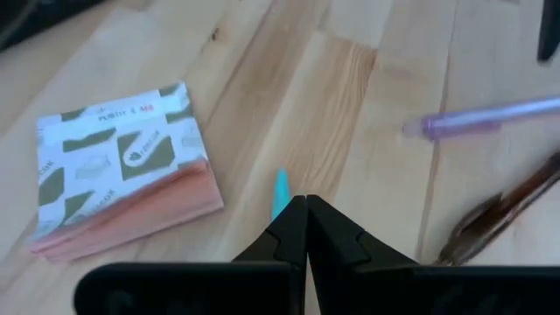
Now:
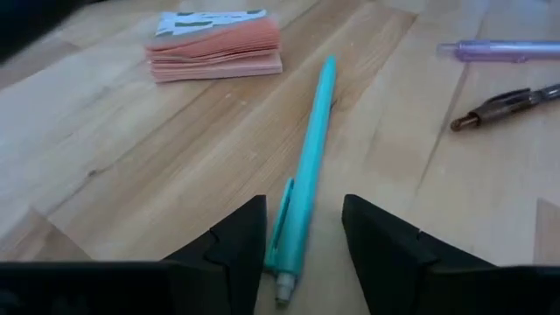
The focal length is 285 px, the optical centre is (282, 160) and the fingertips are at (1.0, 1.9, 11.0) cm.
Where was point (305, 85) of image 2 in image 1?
[257, 224]
